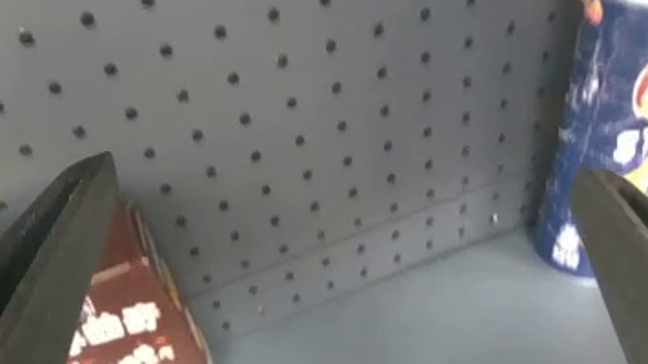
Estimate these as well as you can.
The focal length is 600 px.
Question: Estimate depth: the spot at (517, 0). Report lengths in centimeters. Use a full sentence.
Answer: Measured from the camera, the spot at (517, 0) is 30.8 centimeters away.

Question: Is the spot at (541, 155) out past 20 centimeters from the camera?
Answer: yes

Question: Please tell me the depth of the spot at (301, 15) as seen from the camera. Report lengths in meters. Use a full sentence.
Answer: In camera coordinates, the spot at (301, 15) has a depth of 0.264 meters.

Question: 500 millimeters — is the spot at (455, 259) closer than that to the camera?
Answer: yes

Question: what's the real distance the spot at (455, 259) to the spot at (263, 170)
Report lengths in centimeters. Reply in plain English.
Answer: Straight-line distance, the spot at (455, 259) to the spot at (263, 170): 17.1 centimeters.

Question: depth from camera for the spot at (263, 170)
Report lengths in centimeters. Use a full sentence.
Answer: Measured from the camera, the spot at (263, 170) is 30.7 centimeters away.

